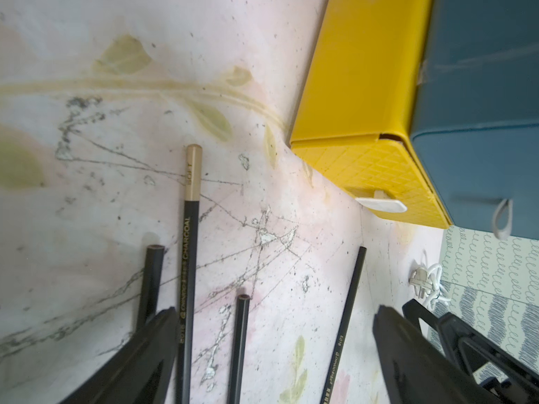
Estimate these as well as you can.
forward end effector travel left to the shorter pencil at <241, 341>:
26 mm
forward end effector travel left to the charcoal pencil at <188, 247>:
27 mm
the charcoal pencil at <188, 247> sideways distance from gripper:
42 mm left
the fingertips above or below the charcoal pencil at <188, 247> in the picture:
below
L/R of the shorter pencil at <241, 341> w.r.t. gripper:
left
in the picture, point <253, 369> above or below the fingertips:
below
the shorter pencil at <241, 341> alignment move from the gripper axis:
22 mm left and 52 mm down
